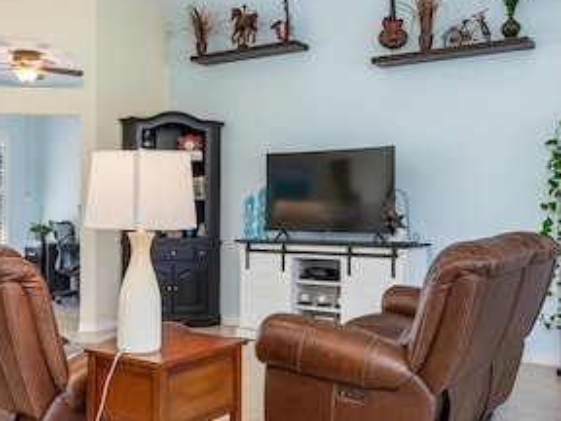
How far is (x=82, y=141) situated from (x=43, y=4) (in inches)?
50.7

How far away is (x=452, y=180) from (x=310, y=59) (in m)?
1.77

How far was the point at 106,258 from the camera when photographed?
652 centimetres

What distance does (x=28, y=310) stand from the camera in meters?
2.25

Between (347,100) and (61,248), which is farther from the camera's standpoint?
(61,248)

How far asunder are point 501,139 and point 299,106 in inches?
75.2

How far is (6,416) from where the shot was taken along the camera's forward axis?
240cm

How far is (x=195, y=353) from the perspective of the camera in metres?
2.25

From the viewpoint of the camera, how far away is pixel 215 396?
238 cm

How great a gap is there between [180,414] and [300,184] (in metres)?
4.06

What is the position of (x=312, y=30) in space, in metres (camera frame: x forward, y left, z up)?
(6.41, -0.29, 1.65)

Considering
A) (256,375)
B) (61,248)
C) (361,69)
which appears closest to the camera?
(256,375)

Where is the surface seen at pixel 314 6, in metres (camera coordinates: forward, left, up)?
(6.40, -0.31, 1.85)

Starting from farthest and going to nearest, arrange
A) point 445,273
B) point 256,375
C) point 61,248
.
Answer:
point 61,248, point 256,375, point 445,273

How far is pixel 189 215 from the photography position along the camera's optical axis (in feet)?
7.93

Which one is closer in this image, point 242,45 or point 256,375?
point 256,375

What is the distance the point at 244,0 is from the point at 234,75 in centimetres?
71

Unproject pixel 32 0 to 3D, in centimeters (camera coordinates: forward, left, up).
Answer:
(640, 229, 192)

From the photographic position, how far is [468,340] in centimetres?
285

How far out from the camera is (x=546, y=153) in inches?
209

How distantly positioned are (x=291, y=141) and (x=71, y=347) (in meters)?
3.90

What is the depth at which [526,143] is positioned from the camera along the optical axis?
5382 millimetres
